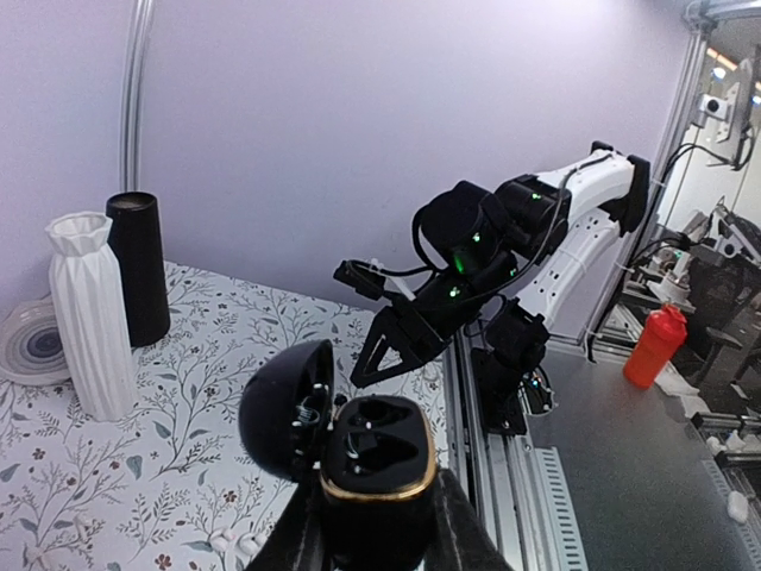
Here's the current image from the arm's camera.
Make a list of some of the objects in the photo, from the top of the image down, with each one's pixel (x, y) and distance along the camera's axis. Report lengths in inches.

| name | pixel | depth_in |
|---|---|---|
| black cylindrical vase | [134, 236] | 17.8 |
| white vase | [85, 273] | 12.5 |
| black office chair | [717, 294] | 59.1 |
| red plastic bottle | [665, 331] | 25.1 |

